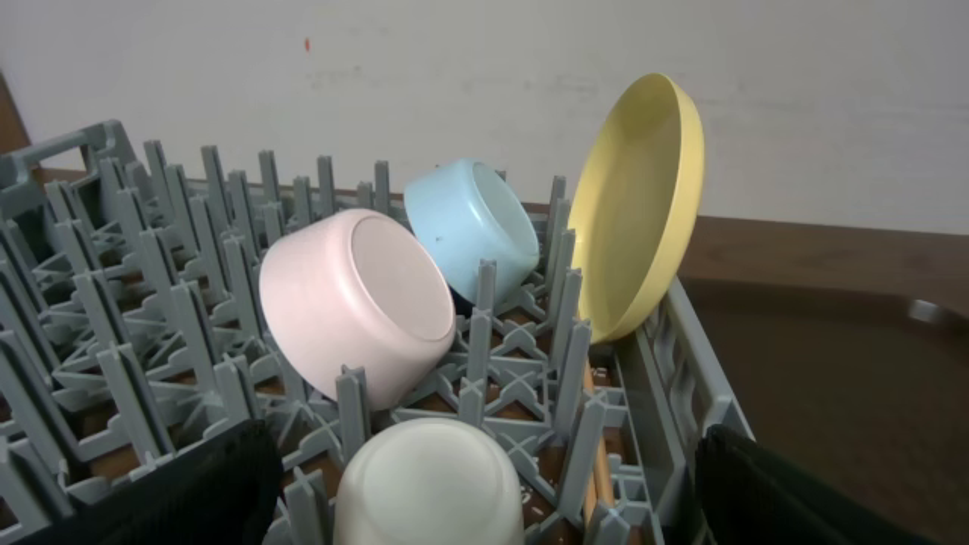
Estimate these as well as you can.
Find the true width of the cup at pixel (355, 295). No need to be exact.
4 inches
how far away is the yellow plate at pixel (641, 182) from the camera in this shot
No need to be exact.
14 inches
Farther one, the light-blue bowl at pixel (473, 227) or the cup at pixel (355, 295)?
the light-blue bowl
